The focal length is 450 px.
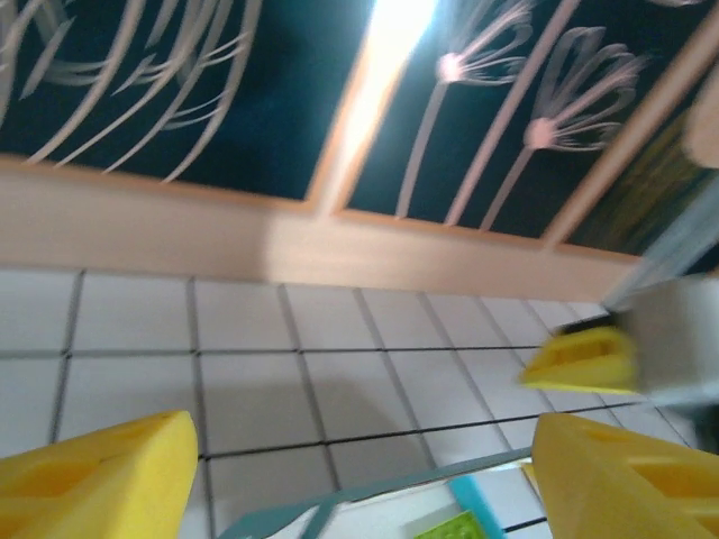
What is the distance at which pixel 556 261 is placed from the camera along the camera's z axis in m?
0.67

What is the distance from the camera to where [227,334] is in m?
0.43

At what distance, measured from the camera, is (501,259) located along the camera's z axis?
0.62m

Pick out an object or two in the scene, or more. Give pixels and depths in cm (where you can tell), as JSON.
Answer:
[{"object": "table", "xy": [337, 382], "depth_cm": 43.9}, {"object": "yellow-green slip", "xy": [455, 526]}, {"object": "box", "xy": [371, 491]}]

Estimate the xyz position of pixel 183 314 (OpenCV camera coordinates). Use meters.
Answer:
(-0.169, 0.042, 0.430)

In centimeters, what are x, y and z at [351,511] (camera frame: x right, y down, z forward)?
(-0.5, 18.8, 34.6)

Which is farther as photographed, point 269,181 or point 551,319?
point 551,319

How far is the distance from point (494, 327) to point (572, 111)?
0.29m

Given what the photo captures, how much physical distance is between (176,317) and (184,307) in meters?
0.01

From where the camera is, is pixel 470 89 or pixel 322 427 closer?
pixel 322 427

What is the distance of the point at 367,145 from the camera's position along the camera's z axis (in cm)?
43.0

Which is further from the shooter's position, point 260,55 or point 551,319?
point 551,319

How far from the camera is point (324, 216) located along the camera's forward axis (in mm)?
472

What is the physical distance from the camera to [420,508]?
37.0 cm

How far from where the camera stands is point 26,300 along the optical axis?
0.38 meters

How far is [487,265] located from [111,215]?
461 mm

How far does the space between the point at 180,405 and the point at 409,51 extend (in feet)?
1.16

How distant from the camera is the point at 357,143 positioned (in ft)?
1.40
